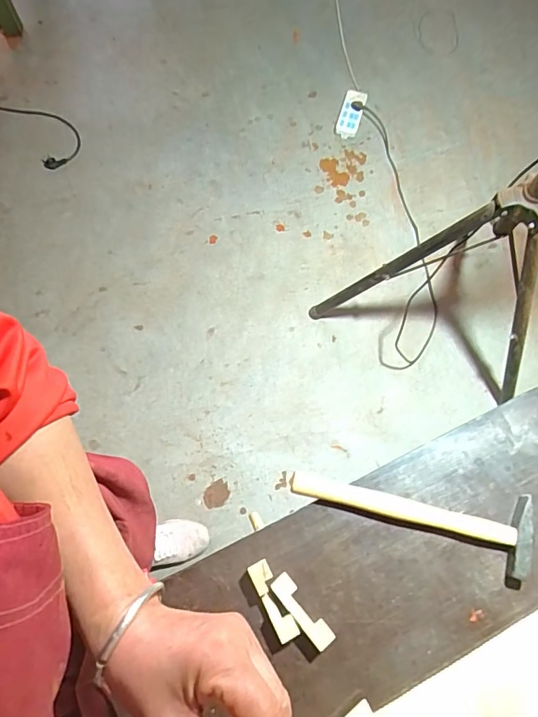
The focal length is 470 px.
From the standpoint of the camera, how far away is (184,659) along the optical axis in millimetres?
277

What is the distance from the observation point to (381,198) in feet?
5.206

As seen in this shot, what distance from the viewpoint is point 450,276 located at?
4.947 feet

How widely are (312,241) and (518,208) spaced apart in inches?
27.67

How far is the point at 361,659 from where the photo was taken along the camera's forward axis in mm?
501

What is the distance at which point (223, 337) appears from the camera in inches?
55.90

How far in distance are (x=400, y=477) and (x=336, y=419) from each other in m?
0.794

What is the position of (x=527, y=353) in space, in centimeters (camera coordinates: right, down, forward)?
(78.5, -1.6, 143.3)

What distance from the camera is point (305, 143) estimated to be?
5.344ft

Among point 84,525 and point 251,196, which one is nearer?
point 84,525

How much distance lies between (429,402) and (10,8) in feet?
5.927

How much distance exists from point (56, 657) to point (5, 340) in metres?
0.193

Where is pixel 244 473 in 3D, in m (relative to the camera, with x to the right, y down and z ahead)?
(-0.069, 0.318, 1.302)

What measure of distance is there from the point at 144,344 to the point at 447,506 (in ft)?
3.476

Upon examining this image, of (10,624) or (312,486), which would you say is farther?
(312,486)

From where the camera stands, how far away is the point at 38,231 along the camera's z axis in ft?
4.895

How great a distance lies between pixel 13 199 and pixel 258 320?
0.876 meters

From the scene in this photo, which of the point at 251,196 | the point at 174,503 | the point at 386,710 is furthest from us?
the point at 251,196

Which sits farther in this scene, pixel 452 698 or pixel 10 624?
pixel 452 698

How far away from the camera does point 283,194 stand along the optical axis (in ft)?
5.158

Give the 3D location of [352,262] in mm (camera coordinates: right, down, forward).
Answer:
(264, -306, 1501)

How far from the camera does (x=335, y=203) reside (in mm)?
1571

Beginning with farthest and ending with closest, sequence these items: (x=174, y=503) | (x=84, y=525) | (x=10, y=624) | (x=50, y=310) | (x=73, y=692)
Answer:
(x=50, y=310) > (x=174, y=503) > (x=73, y=692) > (x=84, y=525) > (x=10, y=624)
